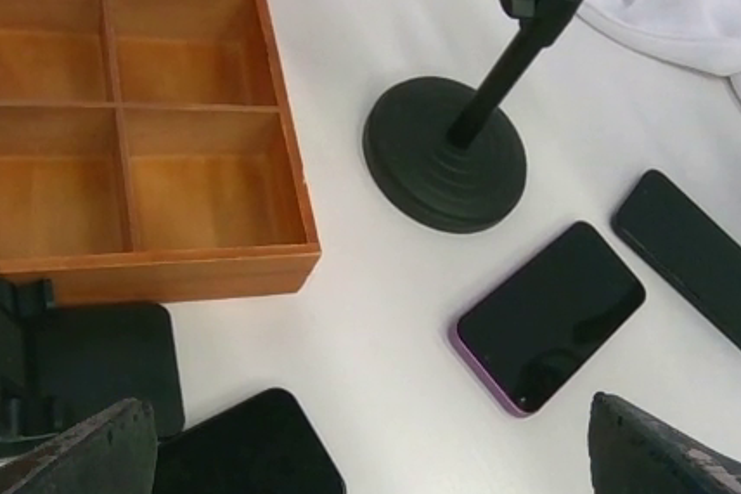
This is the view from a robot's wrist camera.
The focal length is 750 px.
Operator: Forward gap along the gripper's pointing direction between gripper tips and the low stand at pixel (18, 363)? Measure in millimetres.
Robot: 105 millimetres forward.
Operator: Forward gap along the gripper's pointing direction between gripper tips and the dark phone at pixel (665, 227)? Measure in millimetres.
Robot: 305 millimetres forward.
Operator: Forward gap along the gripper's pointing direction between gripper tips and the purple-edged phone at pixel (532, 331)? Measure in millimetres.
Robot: 202 millimetres forward.
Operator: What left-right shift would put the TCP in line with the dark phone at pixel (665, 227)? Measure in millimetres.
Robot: Probably 207 millimetres right.
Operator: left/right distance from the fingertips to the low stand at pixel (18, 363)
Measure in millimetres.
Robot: Something like 148 millimetres left.
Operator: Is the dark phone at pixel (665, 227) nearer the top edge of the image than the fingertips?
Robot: Yes.
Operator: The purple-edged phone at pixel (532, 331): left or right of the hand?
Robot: Pretty sure it's right.
